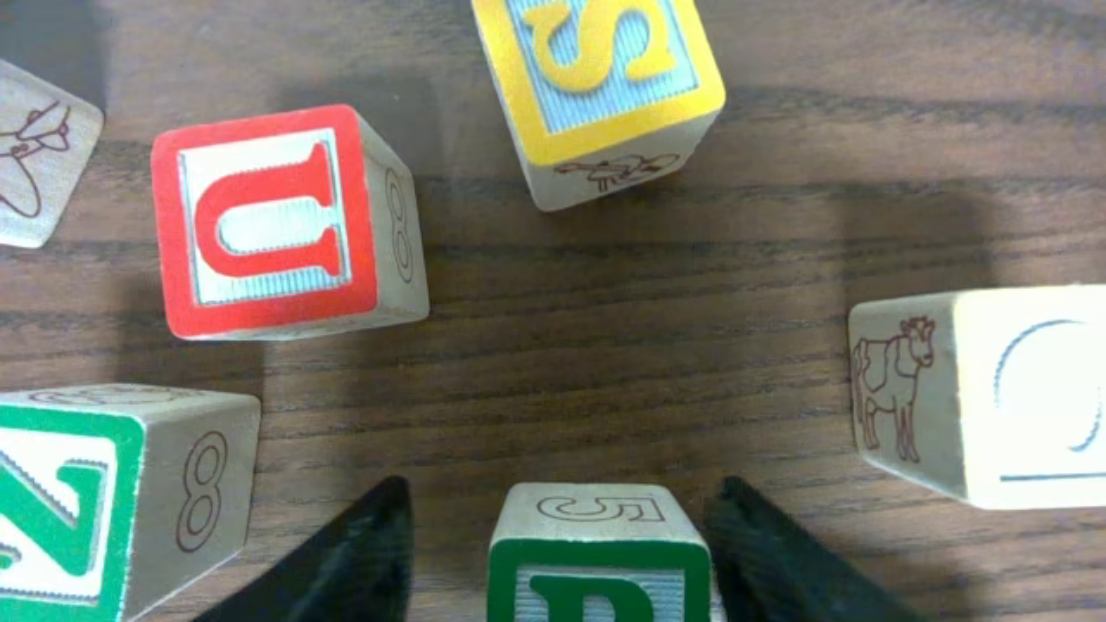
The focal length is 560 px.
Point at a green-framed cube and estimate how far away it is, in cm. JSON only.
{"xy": [602, 557], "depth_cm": 7.4}
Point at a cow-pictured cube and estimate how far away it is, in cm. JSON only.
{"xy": [985, 398], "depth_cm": 7.5}
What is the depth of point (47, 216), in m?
0.105
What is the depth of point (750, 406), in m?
0.106
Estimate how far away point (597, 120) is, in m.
0.078
